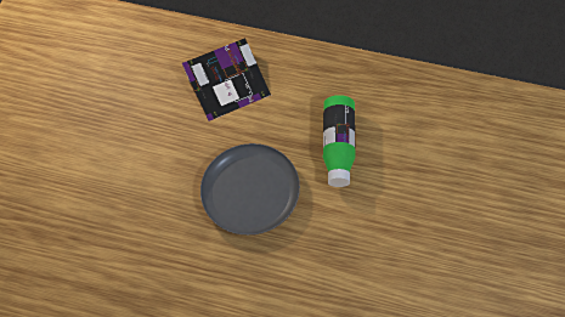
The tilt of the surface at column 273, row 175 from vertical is 90°.
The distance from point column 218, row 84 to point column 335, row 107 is 180 millimetres.
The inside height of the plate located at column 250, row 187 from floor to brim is 13 millimetres.
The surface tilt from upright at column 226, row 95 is 67°.
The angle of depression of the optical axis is 63°.
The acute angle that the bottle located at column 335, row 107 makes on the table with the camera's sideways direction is 88°.
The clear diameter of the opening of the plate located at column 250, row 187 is 131 millimetres.
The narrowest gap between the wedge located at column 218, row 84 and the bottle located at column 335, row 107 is 84 millimetres.
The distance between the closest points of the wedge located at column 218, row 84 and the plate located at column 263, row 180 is 65 millimetres.
